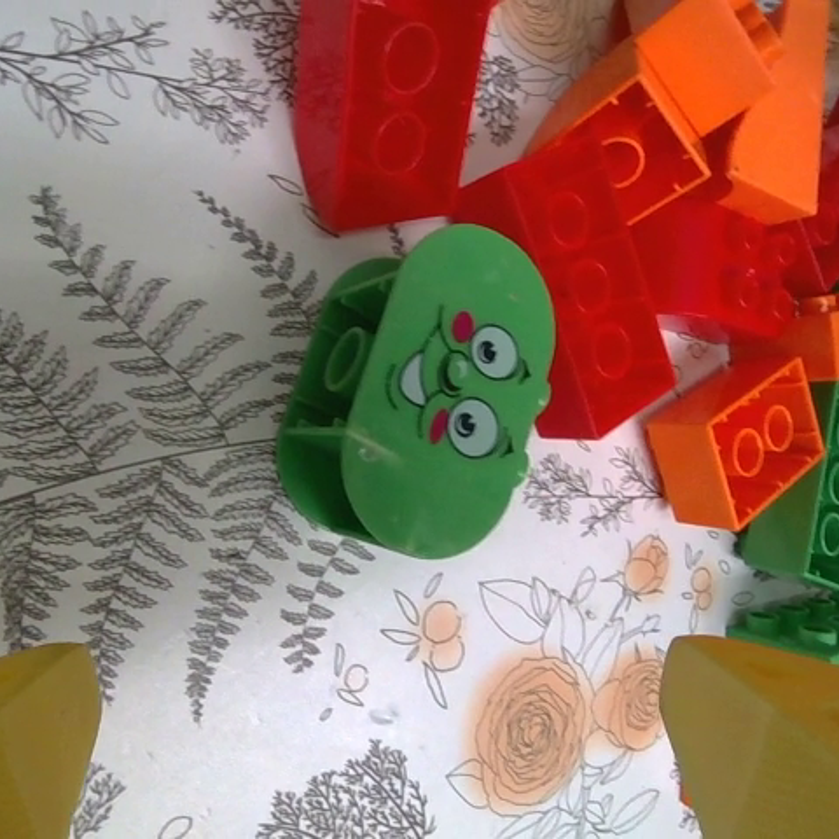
(1) From the wrist camera view, how far is the red lego at (388, 69) from the fingertips? I need it in metres.
Solution: 0.106 meters
(2) how far should the hand go to the side and up or down to be in front of the green face brick at (420, 397)
I need it in metres.
Solution: 0.007 meters to the right, then 0.023 meters up
(3) What distance is the green face brick at (420, 397) from the camera at? I need it in metres.
Solution: 0.121 meters
